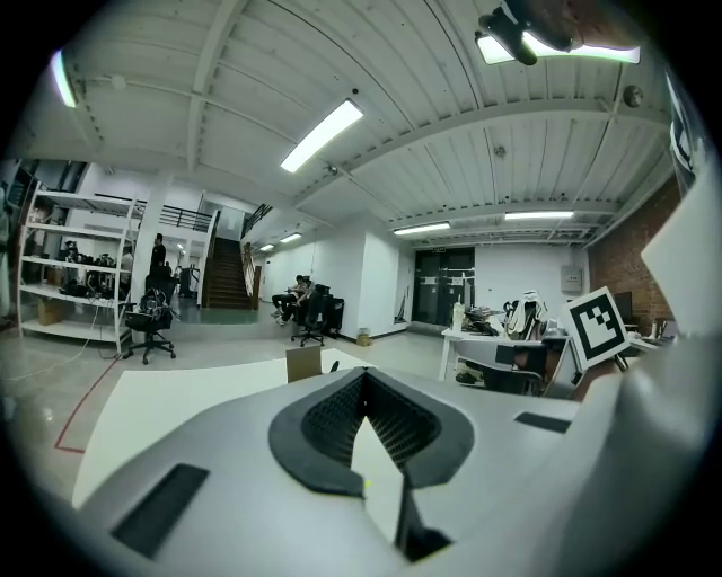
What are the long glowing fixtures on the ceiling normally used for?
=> Lighting the room
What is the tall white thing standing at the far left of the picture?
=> A shelving unit
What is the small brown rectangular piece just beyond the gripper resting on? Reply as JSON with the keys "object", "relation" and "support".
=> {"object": "small brown rectangular piece", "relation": "on", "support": "white table"}
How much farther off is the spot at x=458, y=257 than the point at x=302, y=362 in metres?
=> 4.18 m.
